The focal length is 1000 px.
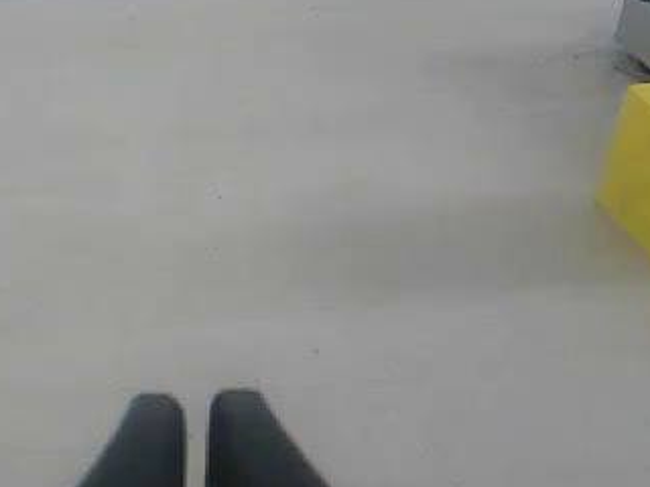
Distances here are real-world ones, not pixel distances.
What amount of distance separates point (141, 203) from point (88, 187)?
0.028 metres

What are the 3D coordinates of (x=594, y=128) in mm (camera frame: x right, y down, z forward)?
(138, -60, 544)

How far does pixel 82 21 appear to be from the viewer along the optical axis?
60.8 centimetres

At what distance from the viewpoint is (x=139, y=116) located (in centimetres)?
51.7

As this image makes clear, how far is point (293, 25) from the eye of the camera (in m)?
0.628

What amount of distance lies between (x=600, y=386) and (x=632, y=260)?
88 mm

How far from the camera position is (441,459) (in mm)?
343

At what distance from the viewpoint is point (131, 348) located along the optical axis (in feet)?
1.218

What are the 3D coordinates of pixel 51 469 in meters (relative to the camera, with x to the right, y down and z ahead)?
(-0.089, 0.074, 0.321)

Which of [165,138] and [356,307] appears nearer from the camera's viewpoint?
[356,307]

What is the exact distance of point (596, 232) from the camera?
46.5 centimetres

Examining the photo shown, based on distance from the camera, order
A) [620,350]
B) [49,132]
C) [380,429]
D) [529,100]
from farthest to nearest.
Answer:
[529,100] > [49,132] > [620,350] > [380,429]

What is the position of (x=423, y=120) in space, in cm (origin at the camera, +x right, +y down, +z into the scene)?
(5.1, -6.5, 53.8)

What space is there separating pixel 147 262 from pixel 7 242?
0.062 metres

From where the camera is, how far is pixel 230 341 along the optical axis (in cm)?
38.0

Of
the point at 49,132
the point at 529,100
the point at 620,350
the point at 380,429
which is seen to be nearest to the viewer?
the point at 380,429

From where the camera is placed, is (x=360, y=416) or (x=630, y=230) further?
(x=630, y=230)

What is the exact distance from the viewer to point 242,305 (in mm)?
399

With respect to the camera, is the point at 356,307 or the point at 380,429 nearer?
the point at 380,429

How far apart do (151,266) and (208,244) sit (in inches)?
1.13

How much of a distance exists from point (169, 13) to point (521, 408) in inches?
14.68

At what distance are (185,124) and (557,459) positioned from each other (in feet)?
0.853

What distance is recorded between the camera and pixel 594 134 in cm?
54.0
